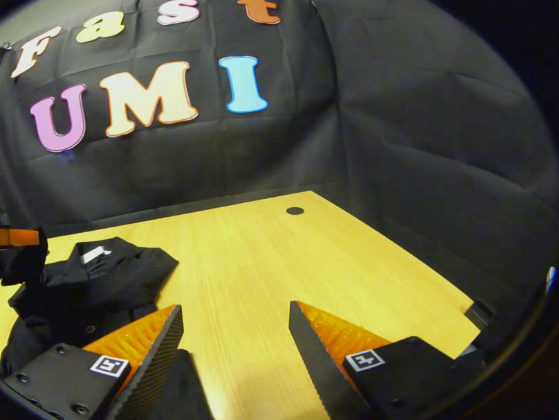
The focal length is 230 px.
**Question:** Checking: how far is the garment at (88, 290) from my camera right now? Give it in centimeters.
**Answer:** About 27.3 cm from the camera.

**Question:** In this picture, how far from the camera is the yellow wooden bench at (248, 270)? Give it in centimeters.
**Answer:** It's roughly 40.8 cm from the lens.

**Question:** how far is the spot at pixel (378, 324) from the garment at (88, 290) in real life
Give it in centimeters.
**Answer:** It's about 49.1 cm.

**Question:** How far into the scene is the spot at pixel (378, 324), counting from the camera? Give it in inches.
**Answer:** Roughly 10.9 in.

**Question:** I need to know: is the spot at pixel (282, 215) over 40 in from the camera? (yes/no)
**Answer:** No

